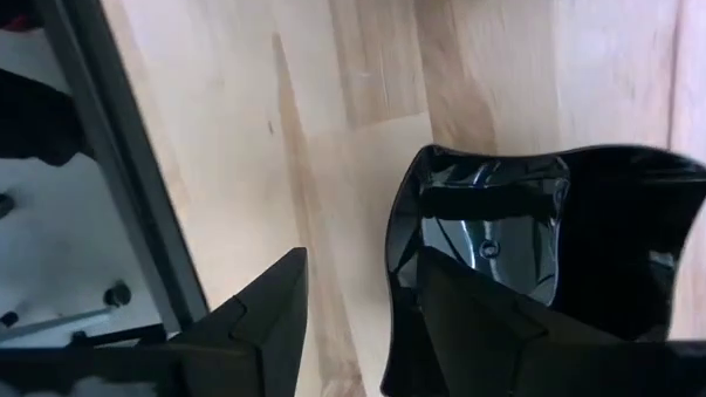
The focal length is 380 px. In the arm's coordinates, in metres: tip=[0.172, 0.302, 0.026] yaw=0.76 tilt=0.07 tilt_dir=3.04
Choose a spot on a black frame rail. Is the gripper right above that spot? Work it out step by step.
Black frame rail: pixel (127, 170)
Going straight down, the gripper lands at: (369, 228)
Error right in the image ~ -0.084 m
Error up in the image ~ 0.022 m
Image right, in the arm's axes = (cos(yaw), sin(yaw)) = (cos(0.76), sin(0.76)) = (0.725, 0.689)
Image up, in the arm's axes = (-sin(yaw), cos(yaw)) = (-0.689, 0.725)
Move = error right * image right + error up * image up = -0.084 * (0.725, 0.689) + 0.022 * (-0.689, 0.725) = (-0.076, -0.042) m
New position = tip + move = (0.172, 0.302) + (-0.076, -0.042) = (0.096, 0.260) m
Distance to move = sqrt((-0.076)**2 + (-0.042)**2) = 0.087 m
Lined up (within 0.02 m)? 0.087 >= 0.02, so no
